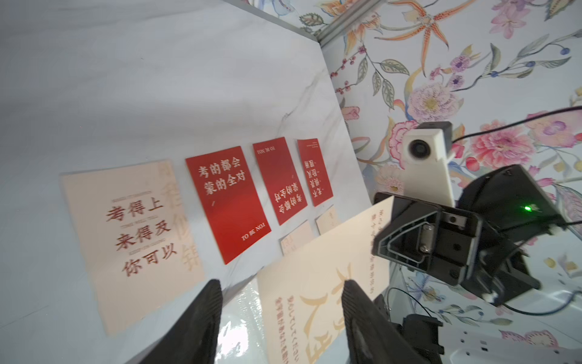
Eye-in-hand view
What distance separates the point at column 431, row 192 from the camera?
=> 0.223 m
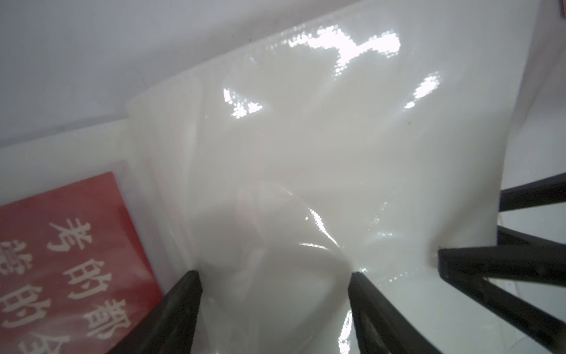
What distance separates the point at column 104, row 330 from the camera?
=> 0.087 m
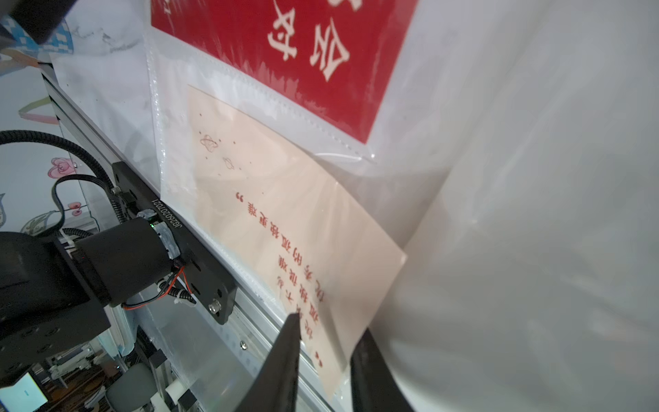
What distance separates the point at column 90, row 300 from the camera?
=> 0.170 m
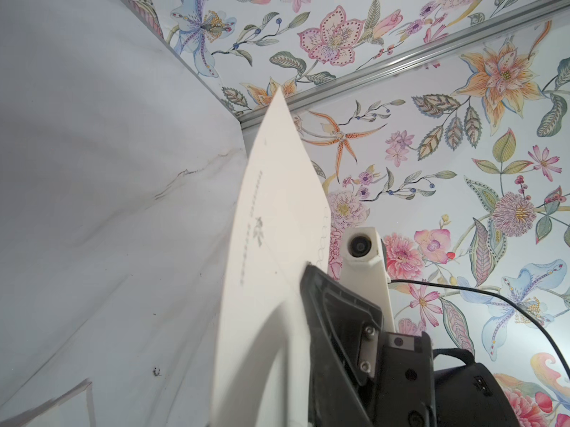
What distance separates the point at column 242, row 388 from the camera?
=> 0.069 m
